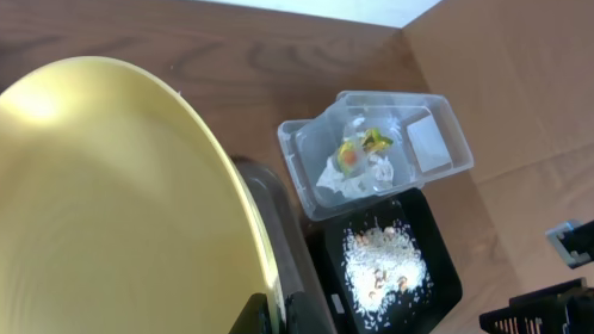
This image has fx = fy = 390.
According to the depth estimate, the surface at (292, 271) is 0.45 m from the camera.
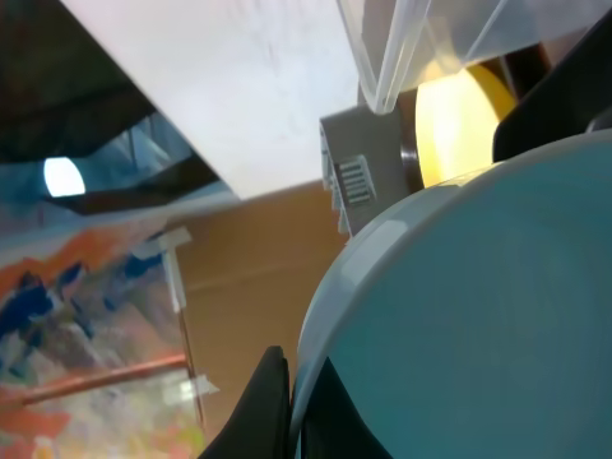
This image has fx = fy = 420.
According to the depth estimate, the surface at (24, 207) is 1.32 m from the camera.
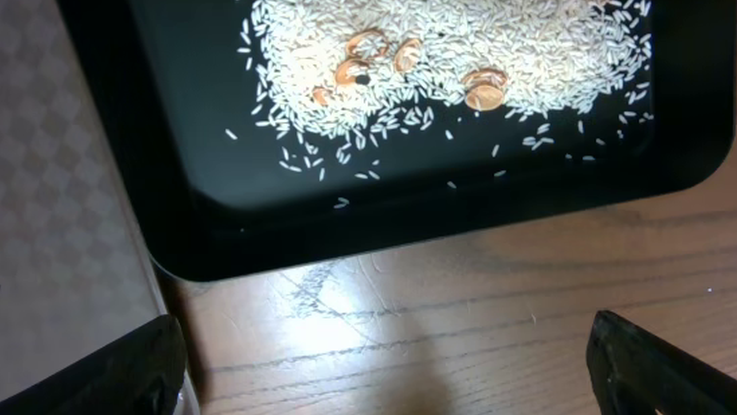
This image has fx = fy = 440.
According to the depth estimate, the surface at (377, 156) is 0.23 m from the camera.
